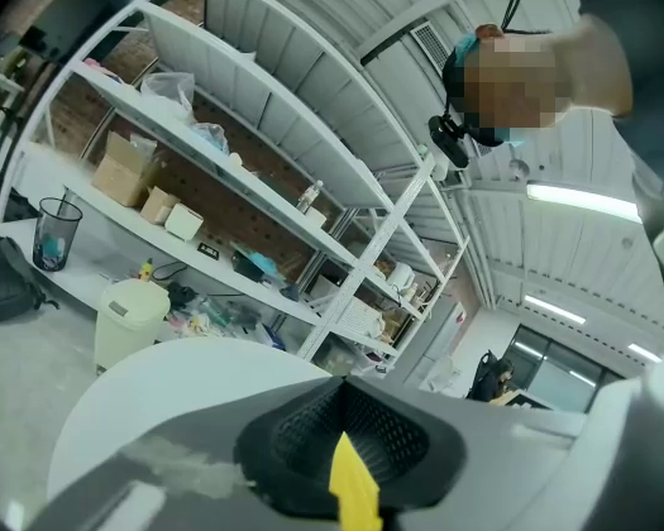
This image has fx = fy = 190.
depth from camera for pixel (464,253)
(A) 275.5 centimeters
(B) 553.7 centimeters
(A) 275.5 centimeters
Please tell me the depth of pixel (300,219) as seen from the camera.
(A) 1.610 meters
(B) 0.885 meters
(B) 0.885 meters
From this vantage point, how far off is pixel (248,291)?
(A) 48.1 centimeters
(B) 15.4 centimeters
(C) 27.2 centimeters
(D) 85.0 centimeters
(D) 85.0 centimeters
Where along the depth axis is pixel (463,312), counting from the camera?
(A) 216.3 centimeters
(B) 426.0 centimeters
(A) 216.3 centimeters
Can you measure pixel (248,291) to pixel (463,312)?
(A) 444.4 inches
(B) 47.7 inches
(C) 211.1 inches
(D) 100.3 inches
(D) 100.3 inches
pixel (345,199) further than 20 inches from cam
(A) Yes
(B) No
(A) Yes
